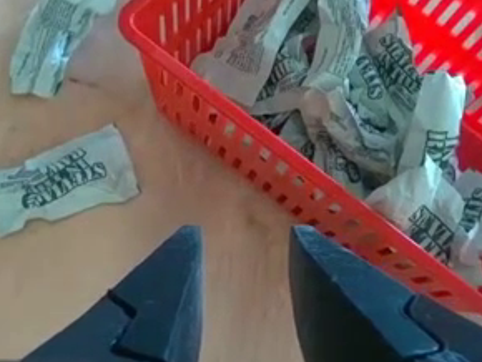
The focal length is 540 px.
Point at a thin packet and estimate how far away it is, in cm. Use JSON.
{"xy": [78, 176], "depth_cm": 19.4}
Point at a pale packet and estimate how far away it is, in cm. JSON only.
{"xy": [73, 0], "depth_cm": 21.7}
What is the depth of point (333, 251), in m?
0.093
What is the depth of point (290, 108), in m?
0.202
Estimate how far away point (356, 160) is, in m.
0.184
